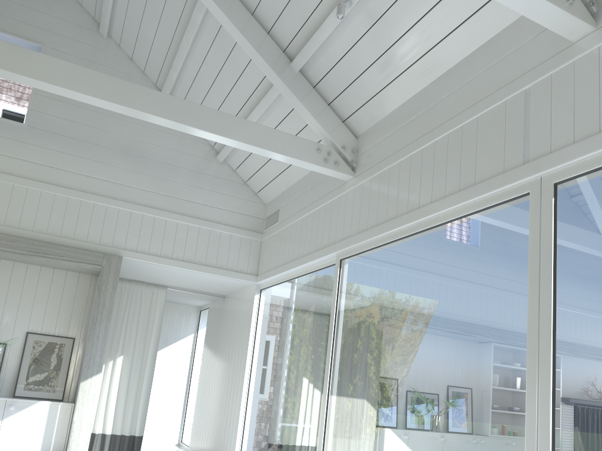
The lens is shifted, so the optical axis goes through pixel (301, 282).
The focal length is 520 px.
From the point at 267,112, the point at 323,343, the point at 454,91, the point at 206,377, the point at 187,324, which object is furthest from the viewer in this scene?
the point at 187,324

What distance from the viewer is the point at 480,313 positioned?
2.99m

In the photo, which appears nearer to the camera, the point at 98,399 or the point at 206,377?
the point at 98,399

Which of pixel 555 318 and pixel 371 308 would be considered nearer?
pixel 555 318

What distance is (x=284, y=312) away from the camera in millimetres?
5760

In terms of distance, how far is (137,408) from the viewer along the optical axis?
7048 millimetres

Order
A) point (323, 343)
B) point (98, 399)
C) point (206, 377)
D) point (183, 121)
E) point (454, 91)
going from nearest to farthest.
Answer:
1. point (454, 91)
2. point (183, 121)
3. point (323, 343)
4. point (98, 399)
5. point (206, 377)

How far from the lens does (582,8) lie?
255cm

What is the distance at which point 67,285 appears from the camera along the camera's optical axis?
5.95 m

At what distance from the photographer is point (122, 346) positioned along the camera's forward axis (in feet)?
23.1

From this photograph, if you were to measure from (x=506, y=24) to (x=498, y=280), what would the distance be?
5.25 feet

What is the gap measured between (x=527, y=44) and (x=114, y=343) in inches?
236

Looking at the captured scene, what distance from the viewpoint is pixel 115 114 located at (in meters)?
6.10

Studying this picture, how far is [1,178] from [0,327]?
160 centimetres

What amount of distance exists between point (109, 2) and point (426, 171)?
13.6ft

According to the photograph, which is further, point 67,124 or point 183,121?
point 67,124

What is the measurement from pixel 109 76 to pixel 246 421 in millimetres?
4062

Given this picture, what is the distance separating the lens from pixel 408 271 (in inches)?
146

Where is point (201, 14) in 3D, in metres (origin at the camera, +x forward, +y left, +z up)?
(4.76, 0.91, 2.46)

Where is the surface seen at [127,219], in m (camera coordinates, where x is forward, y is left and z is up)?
(6.00, 2.01, 0.73)

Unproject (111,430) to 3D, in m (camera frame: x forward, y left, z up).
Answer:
(6.84, 2.50, -1.95)

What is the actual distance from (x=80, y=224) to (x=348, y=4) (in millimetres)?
3748

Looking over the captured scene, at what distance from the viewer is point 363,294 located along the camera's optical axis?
4.20m
